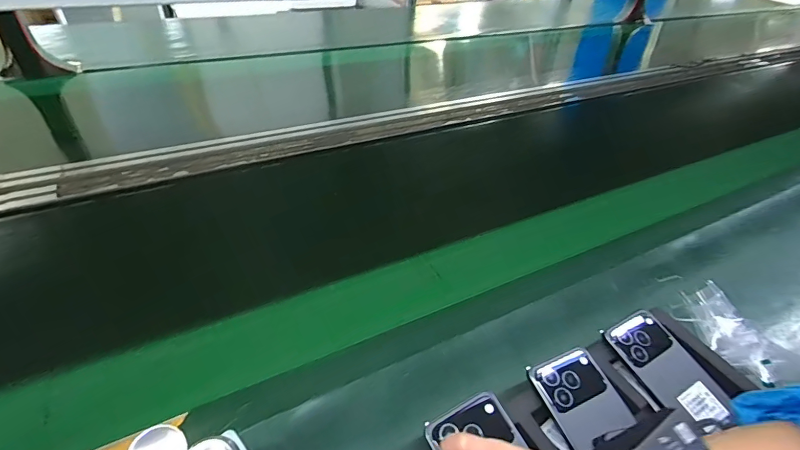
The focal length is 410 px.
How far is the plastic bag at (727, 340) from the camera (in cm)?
50.9
